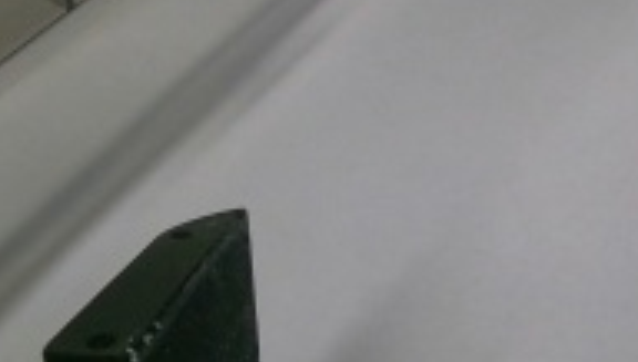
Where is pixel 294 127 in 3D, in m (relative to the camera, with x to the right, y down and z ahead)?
(-0.005, -0.012, 0.175)

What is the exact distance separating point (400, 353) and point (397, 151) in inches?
2.02

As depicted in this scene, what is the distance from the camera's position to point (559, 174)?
0.572ft

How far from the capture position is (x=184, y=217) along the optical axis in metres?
0.160

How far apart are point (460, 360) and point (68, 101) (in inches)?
4.11

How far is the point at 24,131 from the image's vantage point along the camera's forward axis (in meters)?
0.169

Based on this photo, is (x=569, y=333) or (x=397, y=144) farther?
(x=397, y=144)

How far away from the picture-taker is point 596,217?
168 millimetres

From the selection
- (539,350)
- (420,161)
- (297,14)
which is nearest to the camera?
(539,350)

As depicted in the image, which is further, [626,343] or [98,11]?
[98,11]

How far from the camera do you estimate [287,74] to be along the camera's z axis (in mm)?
184

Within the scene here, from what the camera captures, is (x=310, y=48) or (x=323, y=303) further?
(x=310, y=48)

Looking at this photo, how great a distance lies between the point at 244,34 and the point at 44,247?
7.1cm

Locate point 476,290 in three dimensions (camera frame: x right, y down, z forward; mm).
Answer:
(35, 24, 155)

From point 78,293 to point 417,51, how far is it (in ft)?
0.335

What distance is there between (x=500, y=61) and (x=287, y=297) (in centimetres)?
9.0

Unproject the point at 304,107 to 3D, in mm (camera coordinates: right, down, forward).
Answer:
(-3, -17, 179)

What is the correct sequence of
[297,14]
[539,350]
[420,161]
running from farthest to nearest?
[297,14], [420,161], [539,350]

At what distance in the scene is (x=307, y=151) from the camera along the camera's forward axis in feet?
0.564

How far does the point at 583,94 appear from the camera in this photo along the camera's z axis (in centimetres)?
19.1

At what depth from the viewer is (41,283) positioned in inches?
5.90

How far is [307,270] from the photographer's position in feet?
0.507
